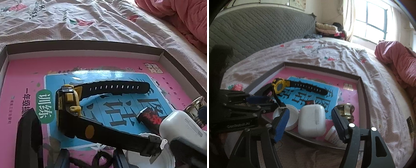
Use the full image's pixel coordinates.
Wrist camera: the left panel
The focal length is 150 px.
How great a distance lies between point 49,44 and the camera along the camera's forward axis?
22.7 cm

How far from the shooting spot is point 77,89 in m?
0.15

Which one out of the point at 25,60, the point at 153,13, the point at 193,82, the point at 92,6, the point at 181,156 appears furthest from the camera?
the point at 153,13

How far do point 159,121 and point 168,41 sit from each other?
35.1 centimetres

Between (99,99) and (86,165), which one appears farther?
(99,99)

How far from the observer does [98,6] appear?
0.53m

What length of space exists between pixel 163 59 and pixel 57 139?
0.26m

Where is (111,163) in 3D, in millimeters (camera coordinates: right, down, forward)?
(7, 62, 108)

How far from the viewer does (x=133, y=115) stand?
0.17m

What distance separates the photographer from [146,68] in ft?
0.90

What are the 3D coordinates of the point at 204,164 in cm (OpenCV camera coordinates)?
(7.6, 5.3, 8.1)

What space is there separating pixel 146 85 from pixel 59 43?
14.8cm

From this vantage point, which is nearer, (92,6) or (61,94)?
(61,94)

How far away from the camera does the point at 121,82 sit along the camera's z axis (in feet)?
0.64

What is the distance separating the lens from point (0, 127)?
0.12m

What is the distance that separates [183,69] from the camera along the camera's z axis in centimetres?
25.9

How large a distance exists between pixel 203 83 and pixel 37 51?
1.178 ft
